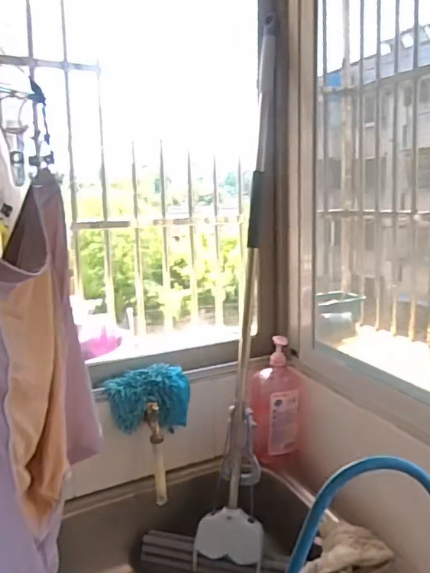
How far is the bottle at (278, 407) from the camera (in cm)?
121.6
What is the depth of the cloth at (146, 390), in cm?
113.7
